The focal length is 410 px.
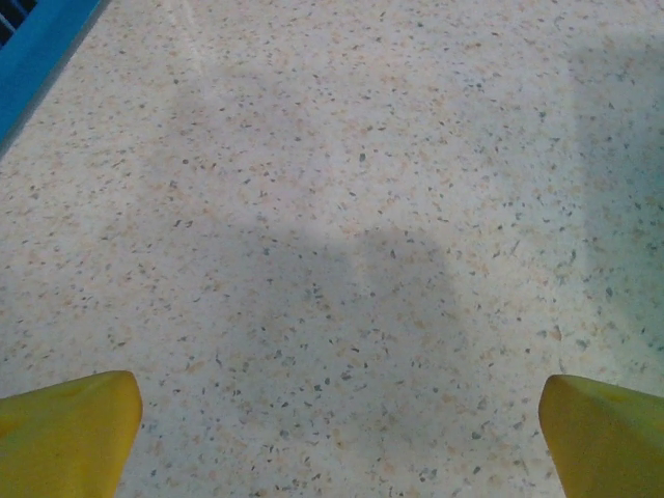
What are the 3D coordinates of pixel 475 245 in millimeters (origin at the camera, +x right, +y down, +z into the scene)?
(65, -1, 182)

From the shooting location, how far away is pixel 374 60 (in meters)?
0.240

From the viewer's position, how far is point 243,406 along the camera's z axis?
165 mm

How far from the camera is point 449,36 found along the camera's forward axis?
0.240 meters

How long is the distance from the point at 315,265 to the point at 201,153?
0.098 meters

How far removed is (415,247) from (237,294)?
3.34 inches

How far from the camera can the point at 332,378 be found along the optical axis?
16.5 cm

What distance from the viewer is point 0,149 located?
25.1 centimetres

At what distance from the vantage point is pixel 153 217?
0.697 ft

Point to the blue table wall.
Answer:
(31, 51)

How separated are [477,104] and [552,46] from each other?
60 mm

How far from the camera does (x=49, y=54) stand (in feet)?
0.945

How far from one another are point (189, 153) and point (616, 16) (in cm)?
25.6

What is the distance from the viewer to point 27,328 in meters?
0.194

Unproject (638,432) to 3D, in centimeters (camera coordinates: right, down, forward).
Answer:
(4.9, 3.0, 6.4)

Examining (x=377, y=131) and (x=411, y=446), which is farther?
(x=377, y=131)

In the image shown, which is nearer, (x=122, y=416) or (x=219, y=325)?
(x=122, y=416)
